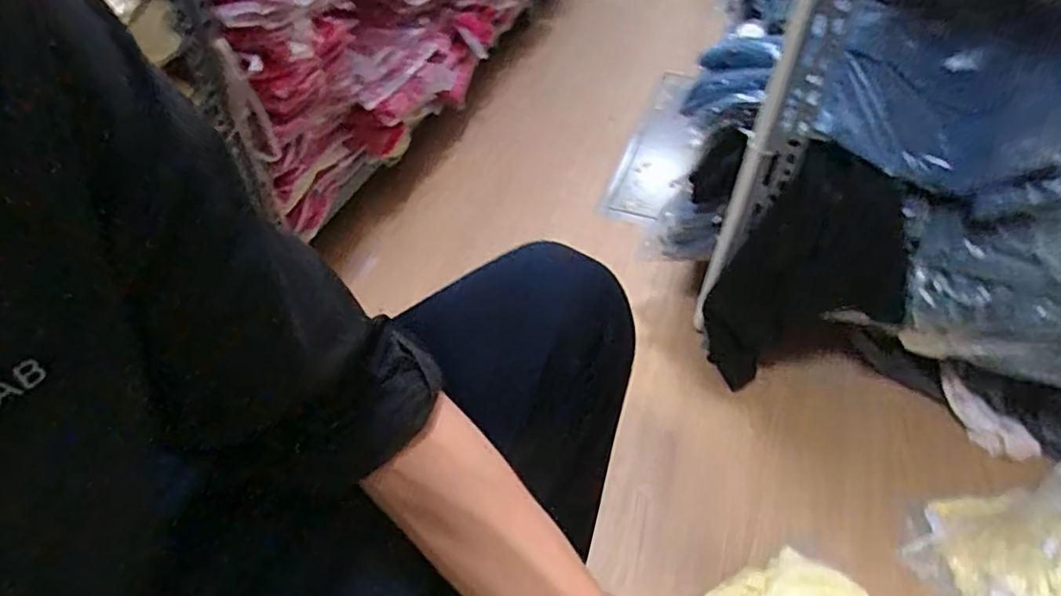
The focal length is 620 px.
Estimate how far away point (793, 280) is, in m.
0.783
